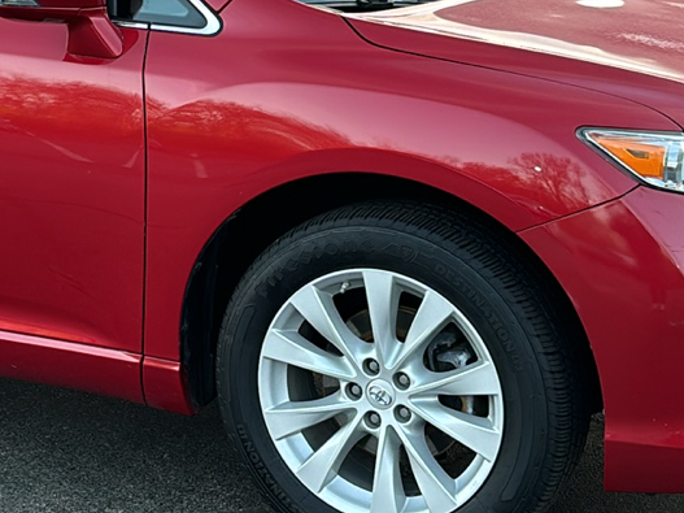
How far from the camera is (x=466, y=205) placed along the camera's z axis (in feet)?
11.3

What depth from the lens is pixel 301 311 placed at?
3.51 m

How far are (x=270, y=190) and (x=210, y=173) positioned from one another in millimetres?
132

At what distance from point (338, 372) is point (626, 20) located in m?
1.11

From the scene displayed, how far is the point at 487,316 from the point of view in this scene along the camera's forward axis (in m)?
3.35

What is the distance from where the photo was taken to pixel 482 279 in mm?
3330

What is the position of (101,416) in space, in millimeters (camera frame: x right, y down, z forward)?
(-649, 434, 4455)

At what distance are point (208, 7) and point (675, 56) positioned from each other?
99 cm

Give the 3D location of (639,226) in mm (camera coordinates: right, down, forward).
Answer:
(556, -59, 3227)

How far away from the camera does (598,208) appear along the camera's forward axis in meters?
3.24

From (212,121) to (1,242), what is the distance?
0.63 meters

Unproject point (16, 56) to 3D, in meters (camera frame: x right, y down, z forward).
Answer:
(-0.73, -0.45, 3.65)

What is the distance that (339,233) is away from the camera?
3.44 meters

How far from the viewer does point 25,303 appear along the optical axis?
379cm

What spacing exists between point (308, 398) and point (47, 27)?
101cm

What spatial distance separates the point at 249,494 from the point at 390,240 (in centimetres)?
89

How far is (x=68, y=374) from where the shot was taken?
12.5ft

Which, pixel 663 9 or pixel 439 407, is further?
pixel 663 9

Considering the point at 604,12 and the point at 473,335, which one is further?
the point at 604,12

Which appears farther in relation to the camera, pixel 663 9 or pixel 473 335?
pixel 663 9

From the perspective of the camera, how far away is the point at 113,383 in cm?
376
